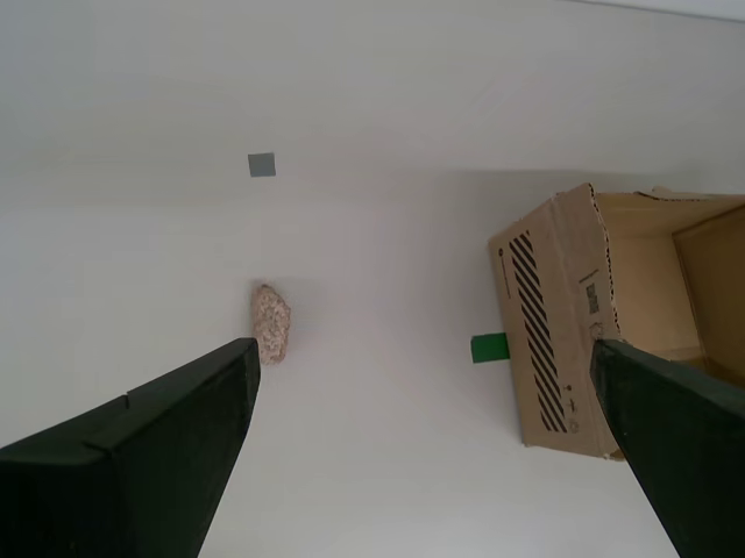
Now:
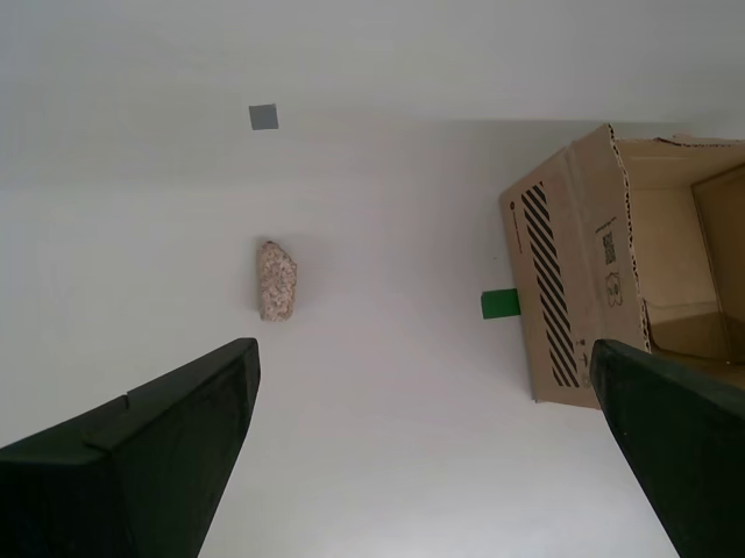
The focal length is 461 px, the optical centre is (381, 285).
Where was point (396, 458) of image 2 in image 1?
[386, 504]
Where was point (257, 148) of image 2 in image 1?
[255, 194]
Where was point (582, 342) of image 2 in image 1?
[569, 387]
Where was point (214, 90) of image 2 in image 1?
[215, 139]
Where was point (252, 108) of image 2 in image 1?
[250, 156]
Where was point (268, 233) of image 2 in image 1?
[263, 277]
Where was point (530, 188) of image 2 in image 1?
[517, 237]
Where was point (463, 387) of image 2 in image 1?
[453, 431]
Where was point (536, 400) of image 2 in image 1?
[525, 444]
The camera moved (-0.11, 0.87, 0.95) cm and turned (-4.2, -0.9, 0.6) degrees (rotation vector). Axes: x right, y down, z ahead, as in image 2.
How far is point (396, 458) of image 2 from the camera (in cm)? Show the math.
Same point in image 1: (386, 504)
Lens distortion: small
Without the rotation = (386, 504) rotated by (4.2, 0.9, -0.6) degrees = (395, 464)
Parallax in y = 464 − 458 = 6 px, too small to triangulate
Estimated depth ≈ 36.9 cm
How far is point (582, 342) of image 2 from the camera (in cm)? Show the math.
Same point in image 1: (569, 387)
Lens distortion: small
Without the rotation = (569, 387) rotated by (4.2, 0.9, -0.6) degrees = (576, 351)
Parallax in y = 351 − 342 = 9 px, too small to triangulate
Estimated depth ≈ 32.3 cm
